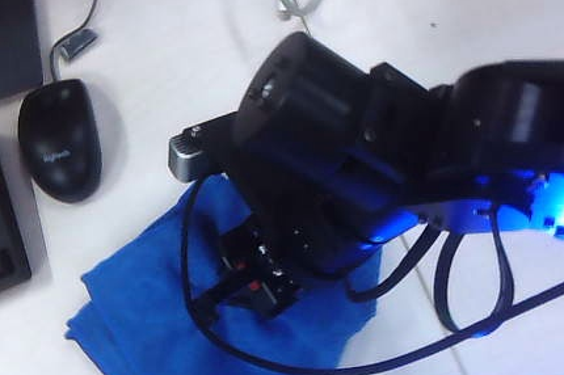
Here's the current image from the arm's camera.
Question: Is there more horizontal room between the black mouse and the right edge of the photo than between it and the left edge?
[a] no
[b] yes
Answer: [b] yes

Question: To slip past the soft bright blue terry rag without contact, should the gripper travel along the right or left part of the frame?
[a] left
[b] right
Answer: [b] right

